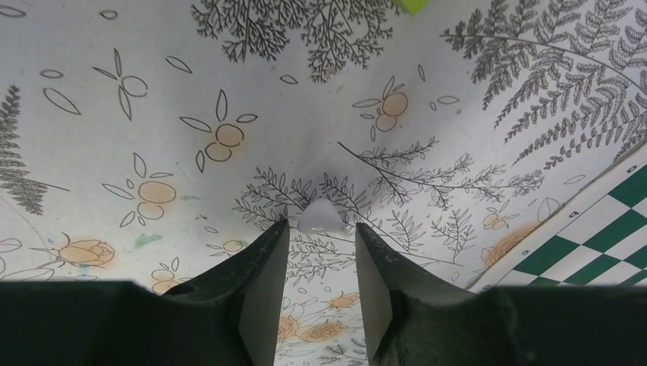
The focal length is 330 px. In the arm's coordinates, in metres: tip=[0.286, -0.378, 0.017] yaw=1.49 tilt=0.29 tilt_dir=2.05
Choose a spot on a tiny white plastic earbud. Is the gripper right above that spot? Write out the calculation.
Tiny white plastic earbud: at (320, 220)
Going straight down, the gripper lands at: (318, 223)
Gap right in the image ≈ 0.001 m
Gap up in the image ≈ 0.001 m
Image right, in the arm's axes = (cos(yaw), sin(yaw)) = (cos(1.49), sin(1.49)) = (0.081, 0.997)
Image up, in the arm's axes = (-sin(yaw), cos(yaw)) = (-0.997, 0.081)
Move = gap right × image right + gap up × image up = 0.001 × (0.081, 0.997) + 0.001 × (-0.997, 0.081) = (-0.001, 0.001) m
New position = tip + move = (0.286, -0.378) + (-0.001, 0.001) = (0.285, -0.377) m
Length of the move = √((-0.001)² + 0.001²) = 0.001 m
Lined up (within 0.02 m)? 0.001 < 0.02, so yes
